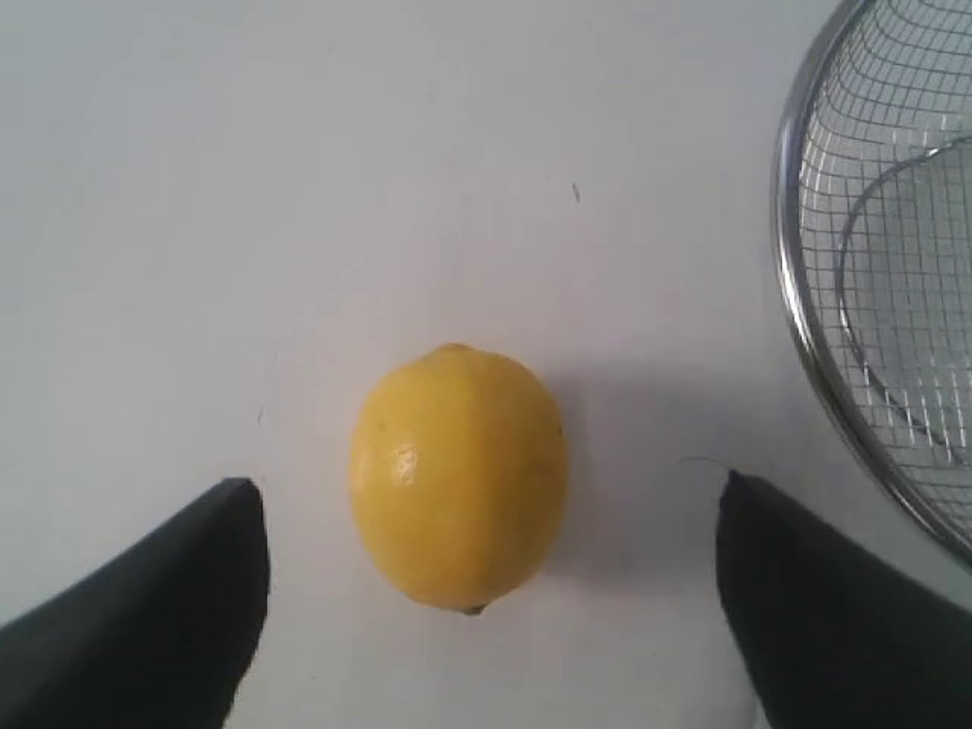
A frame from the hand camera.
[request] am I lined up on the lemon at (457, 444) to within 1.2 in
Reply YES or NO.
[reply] YES
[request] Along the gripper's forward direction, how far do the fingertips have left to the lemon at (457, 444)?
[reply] 55 mm
